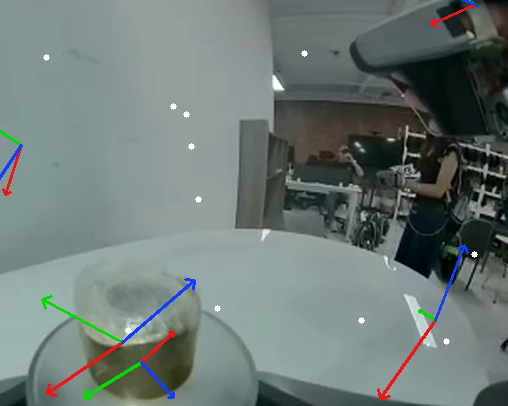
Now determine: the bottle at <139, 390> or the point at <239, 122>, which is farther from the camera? point at <239, 122>
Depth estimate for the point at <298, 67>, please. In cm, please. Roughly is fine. 507
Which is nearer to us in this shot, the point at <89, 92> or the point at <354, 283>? point at <354, 283>
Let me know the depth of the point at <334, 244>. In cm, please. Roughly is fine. 45
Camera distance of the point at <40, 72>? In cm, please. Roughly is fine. 28
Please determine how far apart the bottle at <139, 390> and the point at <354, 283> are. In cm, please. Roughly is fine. 31
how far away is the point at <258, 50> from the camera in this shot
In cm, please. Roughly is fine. 163
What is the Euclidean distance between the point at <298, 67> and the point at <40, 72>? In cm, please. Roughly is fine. 550
